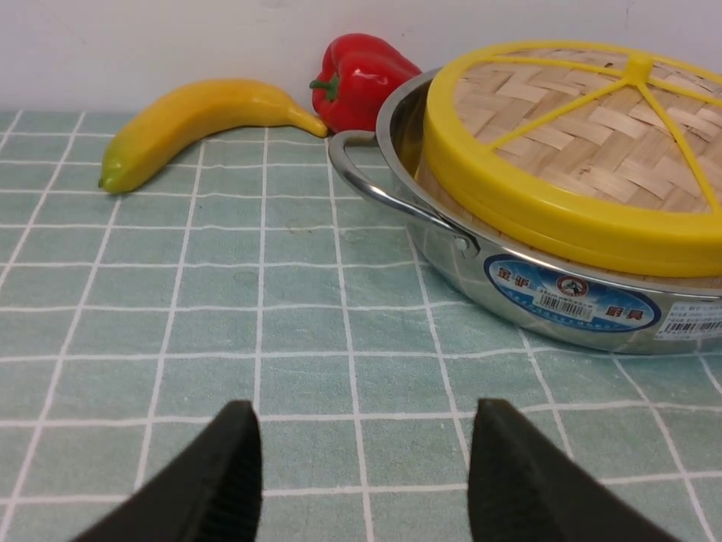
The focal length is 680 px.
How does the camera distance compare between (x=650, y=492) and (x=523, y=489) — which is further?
(x=650, y=492)

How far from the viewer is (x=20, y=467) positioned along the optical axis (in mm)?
264

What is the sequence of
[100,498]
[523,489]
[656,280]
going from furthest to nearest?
[656,280] > [100,498] > [523,489]

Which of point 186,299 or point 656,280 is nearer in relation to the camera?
point 656,280

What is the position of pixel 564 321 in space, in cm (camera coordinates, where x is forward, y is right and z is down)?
(31.0, 9.3, 2.3)

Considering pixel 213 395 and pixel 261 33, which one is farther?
pixel 261 33

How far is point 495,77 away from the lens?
1.219 ft

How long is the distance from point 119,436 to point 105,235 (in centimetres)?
14.9

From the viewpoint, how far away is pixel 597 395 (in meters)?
0.316

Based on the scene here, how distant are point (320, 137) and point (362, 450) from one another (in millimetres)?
285

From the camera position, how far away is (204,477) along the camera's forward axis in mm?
86

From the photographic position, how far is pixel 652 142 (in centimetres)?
32.8

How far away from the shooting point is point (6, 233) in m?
0.382

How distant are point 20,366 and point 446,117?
0.755ft

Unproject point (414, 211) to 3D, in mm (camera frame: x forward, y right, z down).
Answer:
(316, 25, -28)

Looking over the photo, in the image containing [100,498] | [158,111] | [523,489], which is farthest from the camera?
[158,111]

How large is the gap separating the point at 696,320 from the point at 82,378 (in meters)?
0.265

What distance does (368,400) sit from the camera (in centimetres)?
30.3

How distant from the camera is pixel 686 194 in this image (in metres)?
0.302

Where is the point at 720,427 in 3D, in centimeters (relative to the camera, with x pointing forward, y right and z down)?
(30.5, 16.1, 7.0)

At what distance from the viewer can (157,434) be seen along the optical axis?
0.921 feet

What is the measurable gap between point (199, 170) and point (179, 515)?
1.302 feet

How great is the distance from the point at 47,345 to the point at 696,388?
0.306 meters
